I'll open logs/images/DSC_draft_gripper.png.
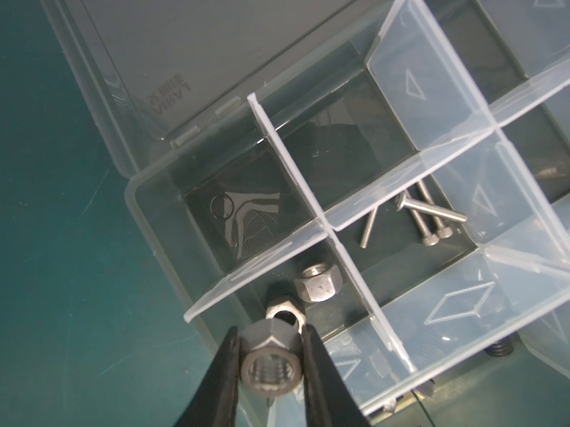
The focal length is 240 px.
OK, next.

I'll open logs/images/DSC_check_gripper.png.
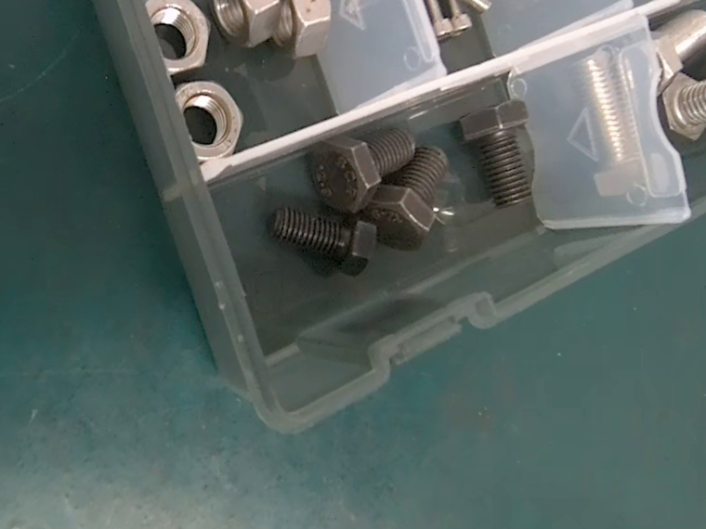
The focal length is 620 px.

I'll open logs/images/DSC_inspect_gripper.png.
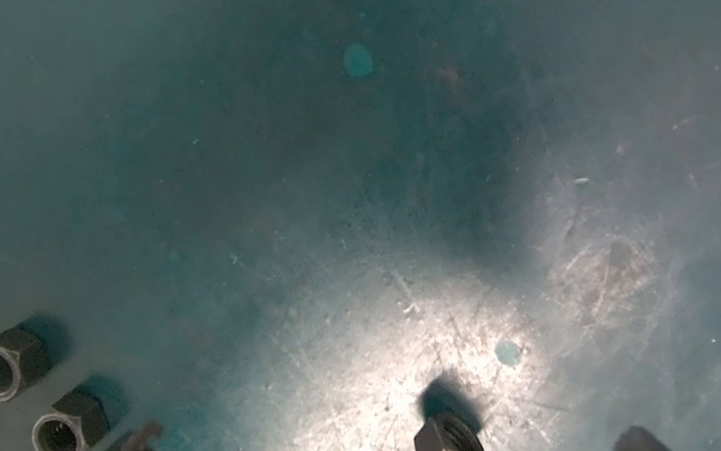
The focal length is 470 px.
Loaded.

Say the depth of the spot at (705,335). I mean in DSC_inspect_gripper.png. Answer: roughly 0.15 m
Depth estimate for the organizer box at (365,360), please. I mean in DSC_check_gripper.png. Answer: roughly 0.18 m
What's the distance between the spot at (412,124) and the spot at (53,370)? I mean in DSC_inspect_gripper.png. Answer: roughly 0.16 m
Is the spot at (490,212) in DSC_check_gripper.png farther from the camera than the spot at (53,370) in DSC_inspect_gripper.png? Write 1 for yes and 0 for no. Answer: 1
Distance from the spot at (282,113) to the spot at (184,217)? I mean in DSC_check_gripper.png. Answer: roughly 0.06 m
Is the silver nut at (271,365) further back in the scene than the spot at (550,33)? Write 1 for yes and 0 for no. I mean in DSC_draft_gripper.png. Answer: 0
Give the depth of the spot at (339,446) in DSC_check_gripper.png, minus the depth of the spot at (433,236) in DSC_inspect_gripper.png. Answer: 0.06 m
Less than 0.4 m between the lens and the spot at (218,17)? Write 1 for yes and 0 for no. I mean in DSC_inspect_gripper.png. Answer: 1
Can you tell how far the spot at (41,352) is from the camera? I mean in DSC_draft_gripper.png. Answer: roughly 0.16 m
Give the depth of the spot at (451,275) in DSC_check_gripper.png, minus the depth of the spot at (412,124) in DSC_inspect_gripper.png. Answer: 0.09 m
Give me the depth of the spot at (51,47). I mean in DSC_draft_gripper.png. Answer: roughly 0.16 m
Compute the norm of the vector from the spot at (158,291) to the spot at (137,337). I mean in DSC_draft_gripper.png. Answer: roughly 0.03 m
